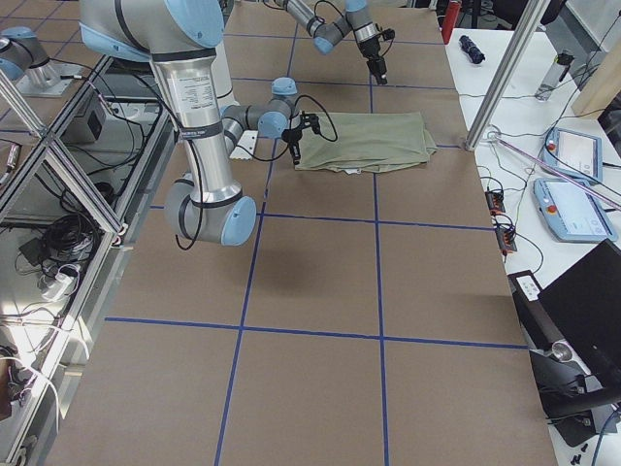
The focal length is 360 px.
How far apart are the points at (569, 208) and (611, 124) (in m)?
0.977
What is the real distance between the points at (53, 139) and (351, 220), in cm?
136.7
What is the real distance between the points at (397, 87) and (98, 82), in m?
1.497
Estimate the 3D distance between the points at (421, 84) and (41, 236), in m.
2.199
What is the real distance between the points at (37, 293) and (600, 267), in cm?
233.1
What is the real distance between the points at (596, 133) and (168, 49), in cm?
187.9
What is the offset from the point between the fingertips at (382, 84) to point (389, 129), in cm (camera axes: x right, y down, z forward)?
3.4, 17.5, 2.9
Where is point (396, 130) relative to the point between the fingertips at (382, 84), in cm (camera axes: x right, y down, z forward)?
6.2, 18.0, 2.4
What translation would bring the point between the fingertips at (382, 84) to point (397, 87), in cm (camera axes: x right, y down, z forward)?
11.2, -7.2, 21.5
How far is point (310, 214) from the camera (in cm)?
125.2
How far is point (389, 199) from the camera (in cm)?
129.2
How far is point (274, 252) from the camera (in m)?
1.158
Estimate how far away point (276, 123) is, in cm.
102.4
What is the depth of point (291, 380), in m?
0.940
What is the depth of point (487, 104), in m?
1.262
